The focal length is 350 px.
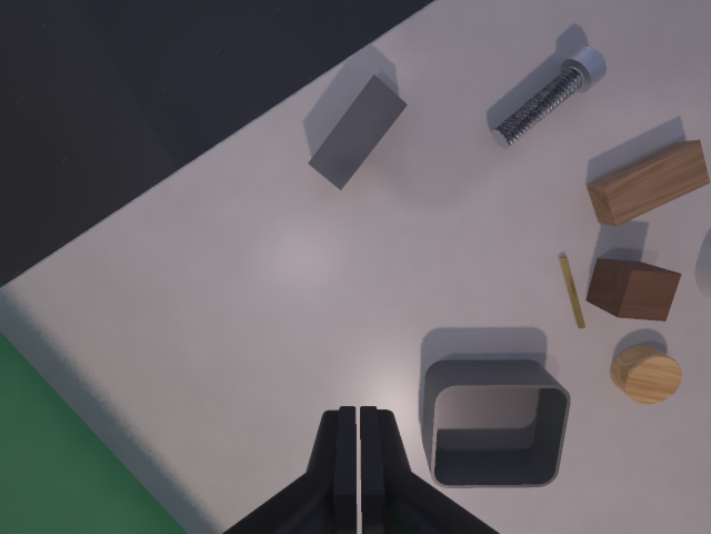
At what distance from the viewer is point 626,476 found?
40.1 cm

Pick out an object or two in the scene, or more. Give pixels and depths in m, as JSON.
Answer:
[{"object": "block", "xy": [358, 132], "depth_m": 0.269}, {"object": "tray", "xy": [493, 424], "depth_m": 0.378}, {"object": "bolt", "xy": [570, 80], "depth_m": 0.274}, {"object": "cylinder", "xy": [646, 374], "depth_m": 0.342}]

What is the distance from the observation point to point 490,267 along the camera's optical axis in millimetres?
337

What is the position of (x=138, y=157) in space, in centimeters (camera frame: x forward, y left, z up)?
(92.9, 58.0, 29.2)

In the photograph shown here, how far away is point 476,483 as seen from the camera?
1.143 feet

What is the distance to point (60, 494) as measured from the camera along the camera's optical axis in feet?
1.065

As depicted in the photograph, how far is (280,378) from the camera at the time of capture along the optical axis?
36.6 centimetres

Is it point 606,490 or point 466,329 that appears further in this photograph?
point 606,490

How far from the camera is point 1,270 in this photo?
1004 mm

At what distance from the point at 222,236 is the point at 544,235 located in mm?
304

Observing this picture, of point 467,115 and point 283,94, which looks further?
point 283,94

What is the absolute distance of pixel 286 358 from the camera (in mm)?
360

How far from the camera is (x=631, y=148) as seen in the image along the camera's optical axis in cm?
31.1

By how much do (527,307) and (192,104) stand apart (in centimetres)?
92.9

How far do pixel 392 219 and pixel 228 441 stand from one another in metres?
0.300

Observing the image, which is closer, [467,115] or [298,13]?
[467,115]

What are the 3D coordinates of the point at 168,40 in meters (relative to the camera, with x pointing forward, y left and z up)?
(0.861, 0.463, 0.559)

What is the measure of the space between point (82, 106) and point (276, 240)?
93.1 cm
